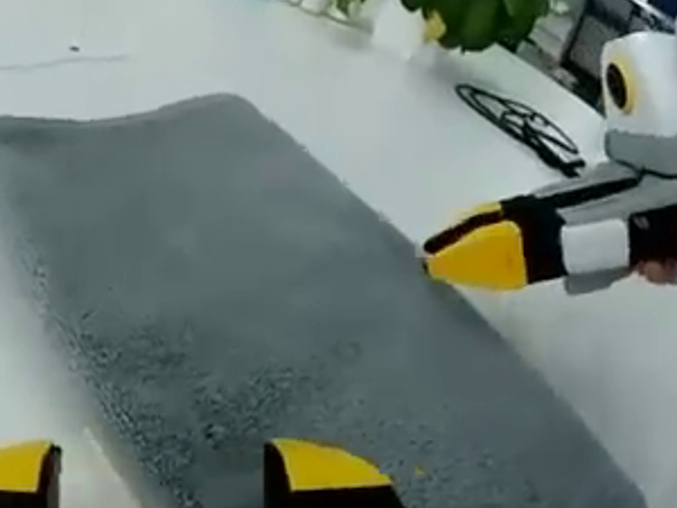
distance camera point (125, 452) -> 12.1 centimetres
Is point (100, 32) or point (581, 287) the nearer one? -> Point (581, 287)
What's the camera depth reading for point (66, 134)? -> 19.1 centimetres
What's the camera's distance to point (12, 104)? -> 24.0 centimetres
Of the two, point (181, 170) and point (364, 450), which one is farther back? -> Point (181, 170)
